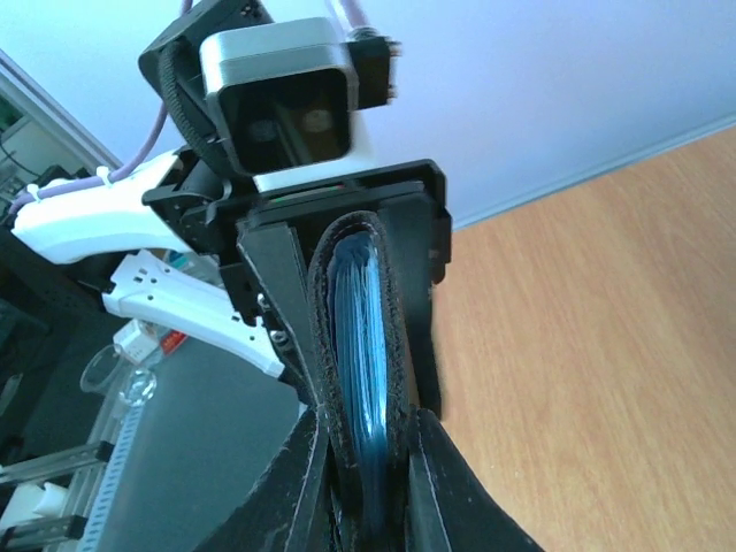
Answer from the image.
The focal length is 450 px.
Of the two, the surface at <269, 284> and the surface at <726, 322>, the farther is the surface at <726, 322>.
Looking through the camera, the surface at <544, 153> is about 68.0 cm away.
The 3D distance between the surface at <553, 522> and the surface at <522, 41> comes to 54.2 cm.
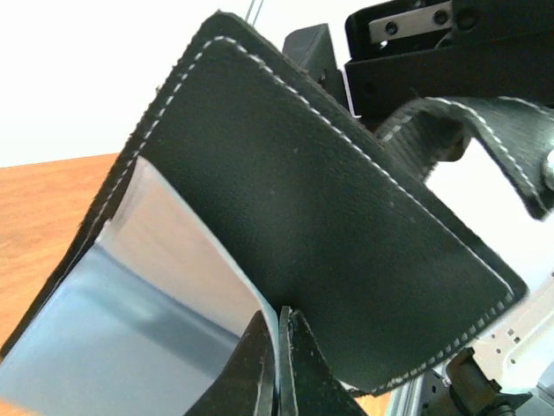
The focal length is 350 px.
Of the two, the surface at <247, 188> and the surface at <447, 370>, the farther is the surface at <447, 370>.
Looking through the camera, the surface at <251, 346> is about 7.1 cm away.
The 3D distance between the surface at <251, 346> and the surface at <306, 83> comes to 5.4 cm.
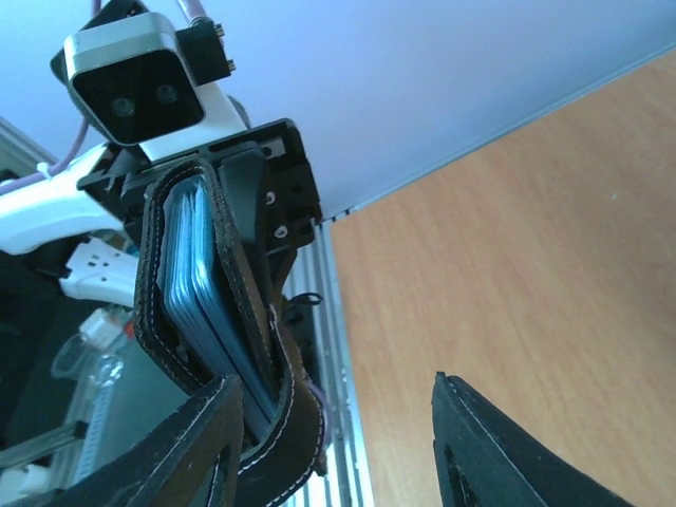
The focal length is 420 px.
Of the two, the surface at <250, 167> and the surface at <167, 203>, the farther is the surface at <250, 167>.
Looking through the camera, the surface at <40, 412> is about 247.3 cm away.
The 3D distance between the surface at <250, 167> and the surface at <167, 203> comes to 6.2 cm.
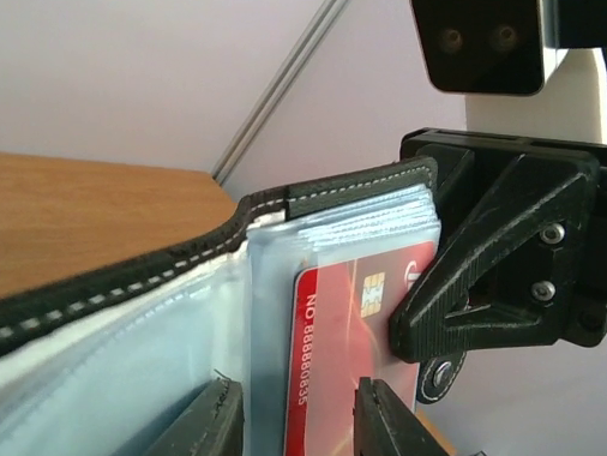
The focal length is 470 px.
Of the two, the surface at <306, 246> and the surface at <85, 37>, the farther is the surface at <85, 37>.
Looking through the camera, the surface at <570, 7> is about 13.9 cm away.
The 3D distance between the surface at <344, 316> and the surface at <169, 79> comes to 72.1 cm.
